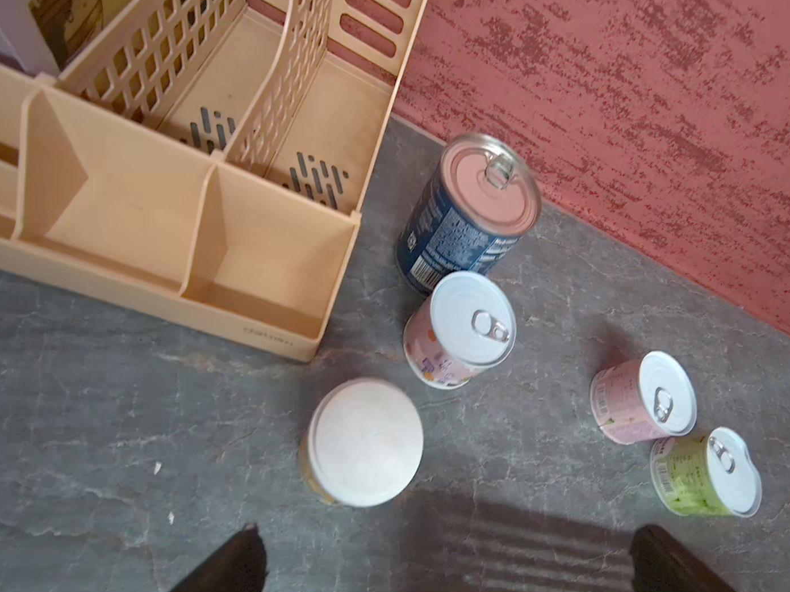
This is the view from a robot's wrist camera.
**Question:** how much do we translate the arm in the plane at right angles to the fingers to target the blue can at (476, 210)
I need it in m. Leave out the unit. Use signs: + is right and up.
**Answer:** [0.021, 0.036]

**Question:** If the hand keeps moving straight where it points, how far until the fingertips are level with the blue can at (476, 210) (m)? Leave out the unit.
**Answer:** 0.215

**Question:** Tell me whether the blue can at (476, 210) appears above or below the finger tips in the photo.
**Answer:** above

